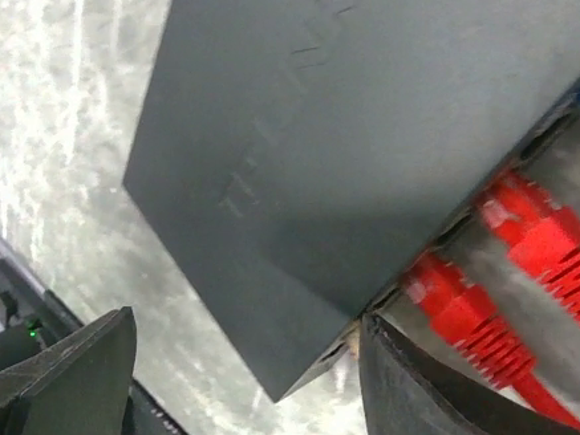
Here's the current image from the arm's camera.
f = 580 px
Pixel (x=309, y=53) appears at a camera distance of 135 mm.
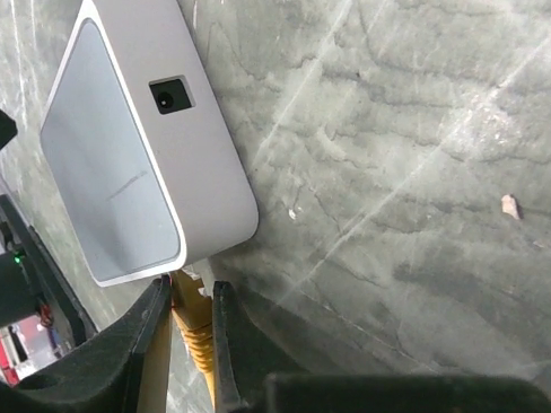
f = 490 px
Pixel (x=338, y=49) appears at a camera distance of 90 mm.
